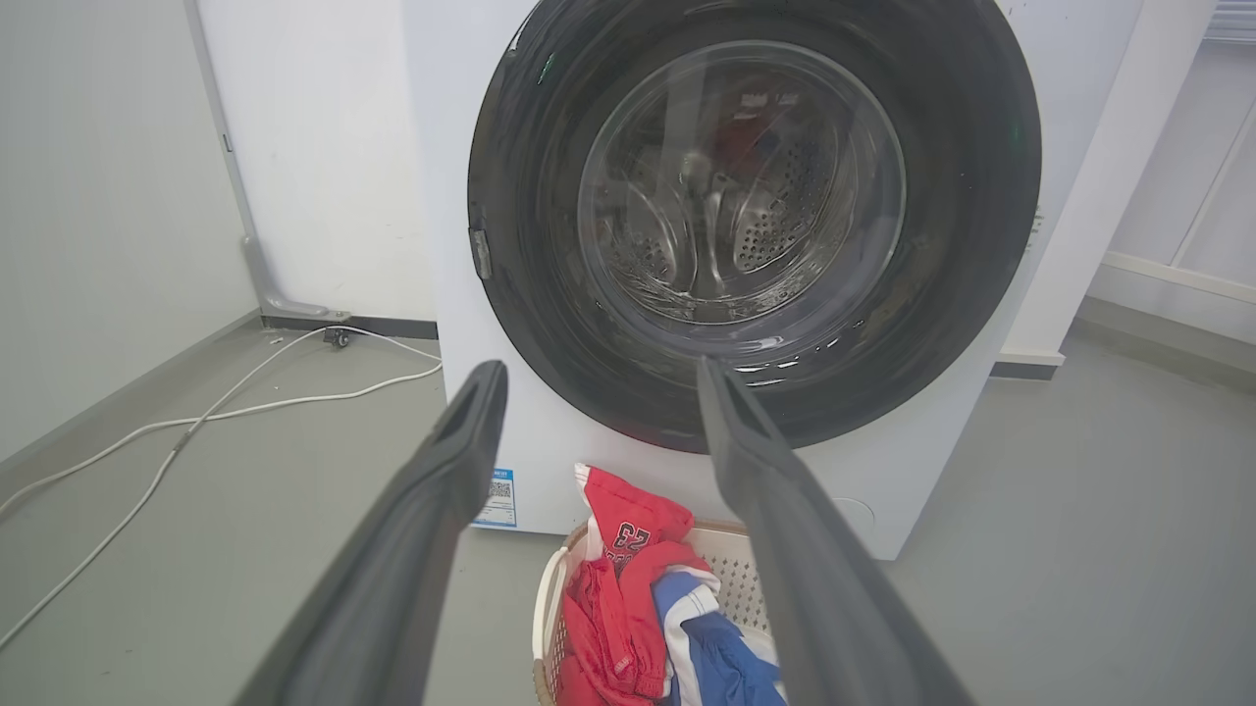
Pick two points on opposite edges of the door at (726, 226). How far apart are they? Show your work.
Actual span ≈ 48.8 cm
Endpoints: (469, 226), (1029, 226)
Span in the image = 1029 − 469 = 560 px
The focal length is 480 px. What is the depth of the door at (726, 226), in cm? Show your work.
Depth = focal length × actual span ÷ span in the image = 480 × 48.8 ÷ 560 = 41.8 cm
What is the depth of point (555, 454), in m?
0.604
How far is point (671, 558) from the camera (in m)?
0.506
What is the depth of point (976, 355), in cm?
50.5
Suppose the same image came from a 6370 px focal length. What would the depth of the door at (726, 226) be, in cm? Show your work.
Depth = focal length × actual span ÷ span in the image = 6370 × 48.8 ÷ 560 = 555.1 cm
